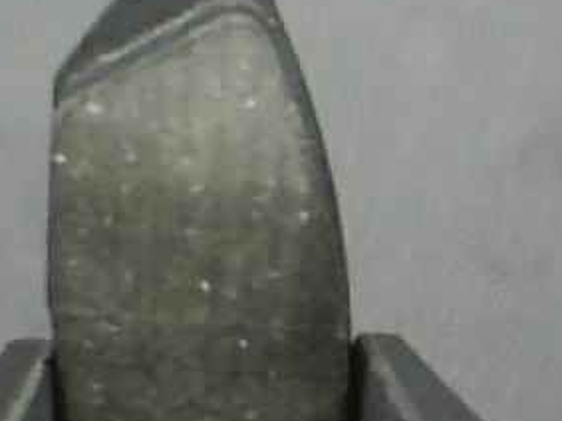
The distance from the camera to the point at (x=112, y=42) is 11 cm.
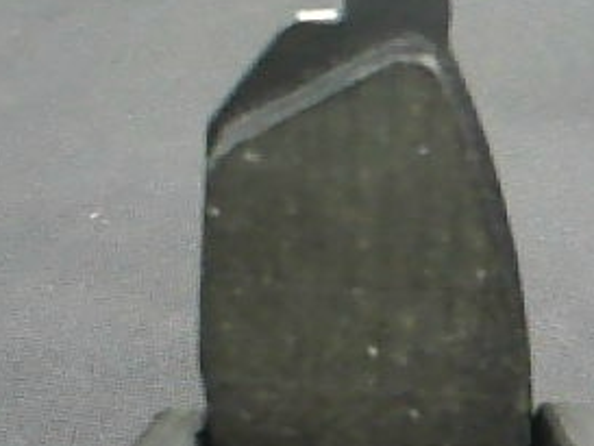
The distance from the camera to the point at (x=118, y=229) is 58 cm.
